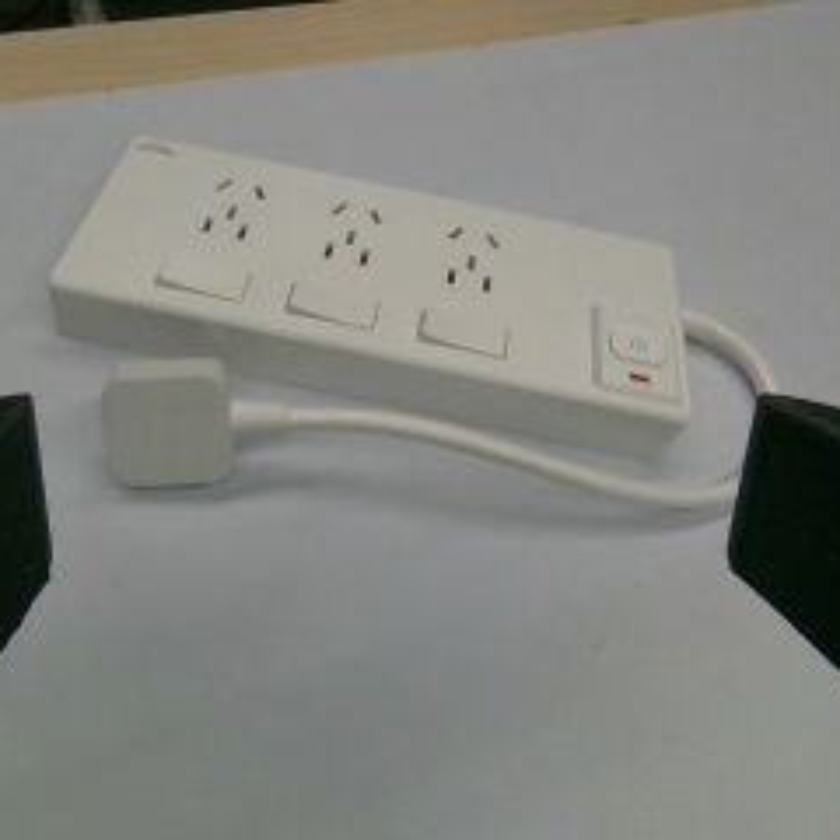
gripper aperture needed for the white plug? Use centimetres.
Approx. 3.6 cm.
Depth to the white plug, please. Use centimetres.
Approx. 21.7 cm.
